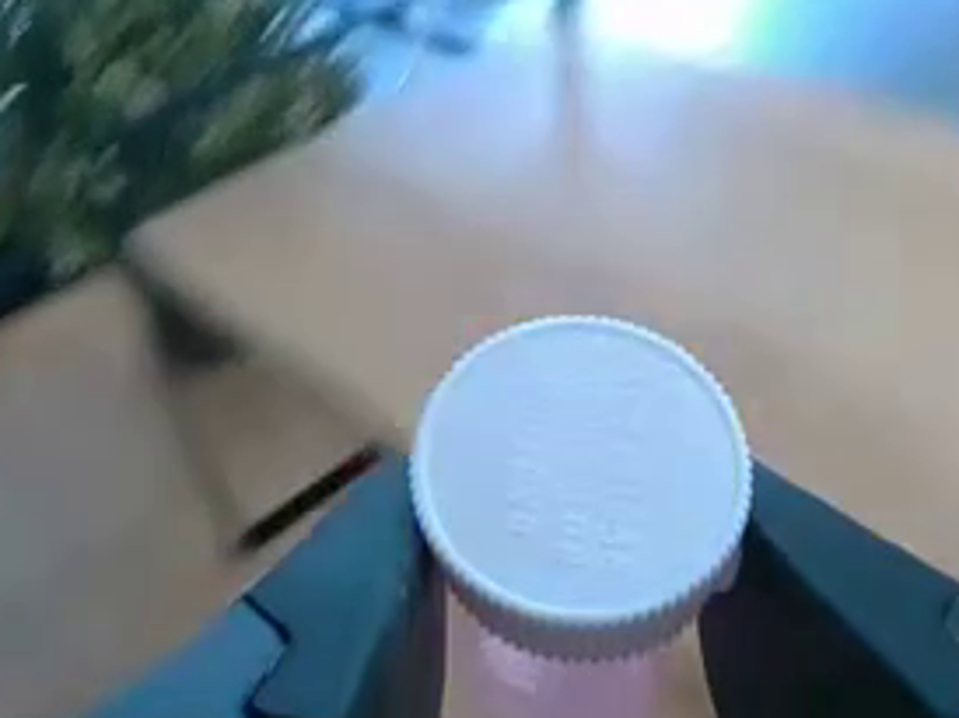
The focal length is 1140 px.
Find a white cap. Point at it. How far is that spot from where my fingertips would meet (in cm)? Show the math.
Where the fingertips would meet: at (584, 496), depth ≈ 10.9 cm
White cap: at (579, 453), depth ≈ 8.4 cm
Forward = object depth - fingertip depth = 8.4 - 10.9 = -2.5 cm
Right of the fingertips ≈ -0.3 cm
Down from the fingertips ≈ -0.7 cm
Distance = sqrt(forward^2 + right^2 + down^2) = sqrt((-2.5)^2 + (-0.3)^2 + (-0.7)^2) = 2.6 cm
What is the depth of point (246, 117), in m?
0.42
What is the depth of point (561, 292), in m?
0.30
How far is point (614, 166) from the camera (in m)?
0.35
